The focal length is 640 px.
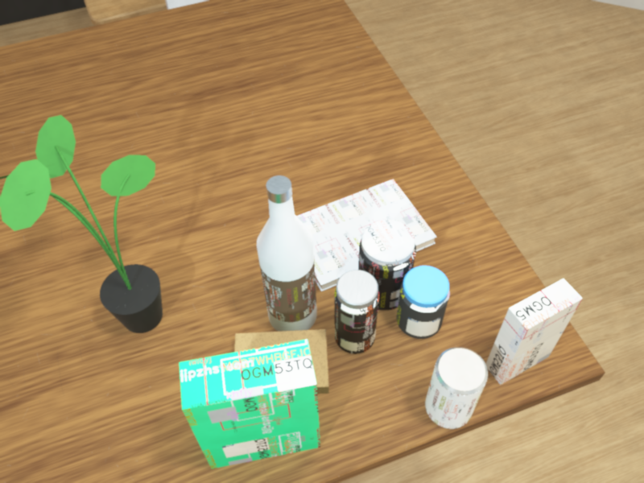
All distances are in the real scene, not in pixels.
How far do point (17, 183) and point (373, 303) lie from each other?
0.46 meters

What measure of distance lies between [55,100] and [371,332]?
0.85 metres

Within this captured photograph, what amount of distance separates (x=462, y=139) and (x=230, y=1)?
1261 mm

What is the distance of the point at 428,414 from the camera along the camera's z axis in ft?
2.92

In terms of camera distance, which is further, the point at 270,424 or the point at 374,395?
the point at 374,395

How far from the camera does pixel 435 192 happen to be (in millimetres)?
1146

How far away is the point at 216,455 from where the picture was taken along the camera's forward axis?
0.82m

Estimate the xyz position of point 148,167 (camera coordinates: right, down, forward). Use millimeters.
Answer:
(-237, -102, 871)

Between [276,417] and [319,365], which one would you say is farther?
[319,365]

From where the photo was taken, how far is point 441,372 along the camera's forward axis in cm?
80.4

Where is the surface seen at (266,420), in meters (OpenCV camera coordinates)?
(-0.067, 0.214, 0.762)

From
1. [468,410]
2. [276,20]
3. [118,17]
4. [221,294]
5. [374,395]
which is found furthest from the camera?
[118,17]

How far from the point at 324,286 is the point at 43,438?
1.509 feet

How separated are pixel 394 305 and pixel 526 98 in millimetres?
1939

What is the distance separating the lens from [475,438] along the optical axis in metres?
1.79

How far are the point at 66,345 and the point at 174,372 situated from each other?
0.18 metres

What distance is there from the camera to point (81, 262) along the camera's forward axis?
1.07 metres

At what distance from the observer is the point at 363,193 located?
1.12 meters

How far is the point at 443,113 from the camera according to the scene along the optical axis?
2596 mm

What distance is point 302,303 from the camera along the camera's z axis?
0.91 metres

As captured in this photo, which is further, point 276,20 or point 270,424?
point 276,20

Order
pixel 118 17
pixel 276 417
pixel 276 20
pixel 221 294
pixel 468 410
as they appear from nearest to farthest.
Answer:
pixel 276 417
pixel 468 410
pixel 221 294
pixel 276 20
pixel 118 17

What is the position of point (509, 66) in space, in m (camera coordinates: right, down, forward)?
(0.816, -0.760, 2.770)
